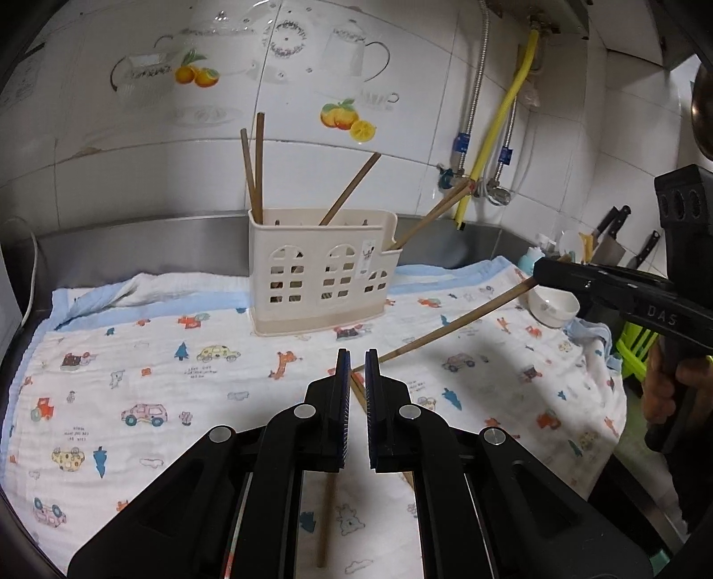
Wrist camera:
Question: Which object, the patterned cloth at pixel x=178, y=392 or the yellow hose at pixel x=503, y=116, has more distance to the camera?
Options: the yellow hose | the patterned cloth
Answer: the yellow hose

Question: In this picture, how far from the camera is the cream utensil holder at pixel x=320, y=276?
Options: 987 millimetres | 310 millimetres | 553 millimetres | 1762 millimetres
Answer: 310 millimetres

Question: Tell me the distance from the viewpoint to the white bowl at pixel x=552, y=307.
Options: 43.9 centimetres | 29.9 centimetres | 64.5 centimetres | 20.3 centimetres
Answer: 43.9 centimetres

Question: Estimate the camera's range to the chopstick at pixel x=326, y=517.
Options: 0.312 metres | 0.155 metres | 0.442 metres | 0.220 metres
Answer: 0.155 metres

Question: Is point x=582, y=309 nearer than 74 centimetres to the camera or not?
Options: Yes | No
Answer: Yes

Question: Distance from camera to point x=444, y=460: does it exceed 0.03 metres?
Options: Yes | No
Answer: Yes

